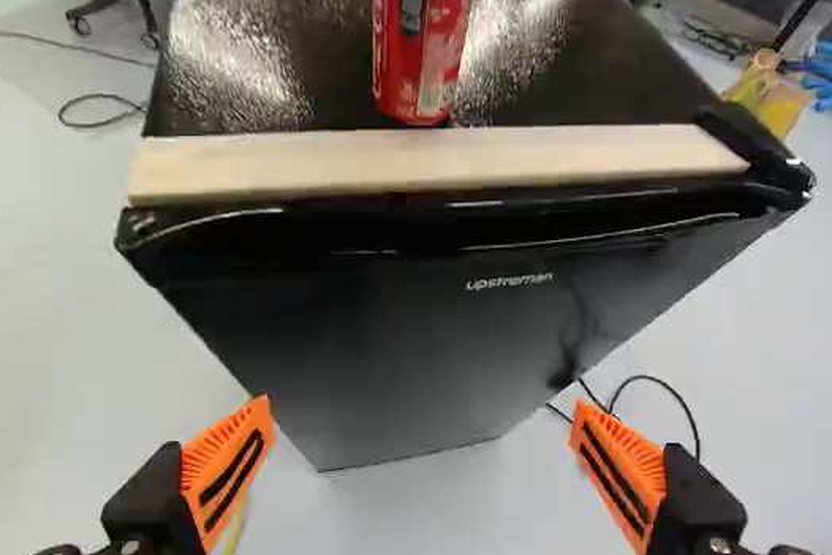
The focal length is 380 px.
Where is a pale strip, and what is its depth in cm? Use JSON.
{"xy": [242, 166], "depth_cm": 23.1}
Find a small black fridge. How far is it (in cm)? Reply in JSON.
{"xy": [404, 324], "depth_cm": 32.8}
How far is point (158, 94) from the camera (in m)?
0.257
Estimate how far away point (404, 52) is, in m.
0.235
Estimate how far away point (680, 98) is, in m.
0.331
